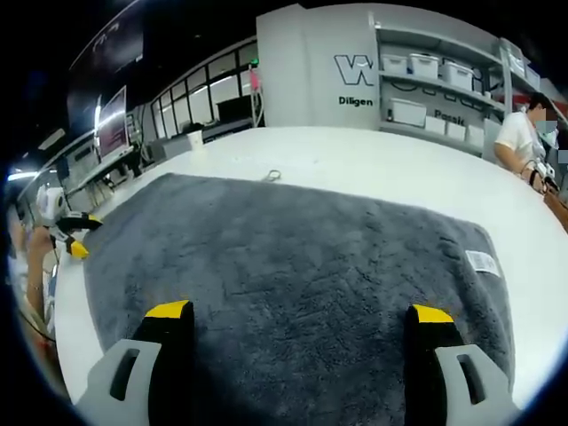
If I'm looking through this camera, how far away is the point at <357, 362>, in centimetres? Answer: approx. 8.7 cm
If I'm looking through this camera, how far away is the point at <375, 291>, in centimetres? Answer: approx. 12.8 cm
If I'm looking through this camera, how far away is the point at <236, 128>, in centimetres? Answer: approx. 238.6 cm
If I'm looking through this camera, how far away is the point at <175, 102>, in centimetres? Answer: approx. 391.9 cm
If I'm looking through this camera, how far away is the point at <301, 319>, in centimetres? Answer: approx. 11.8 cm
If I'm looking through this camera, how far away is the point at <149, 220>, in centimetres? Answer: approx. 24.8 cm
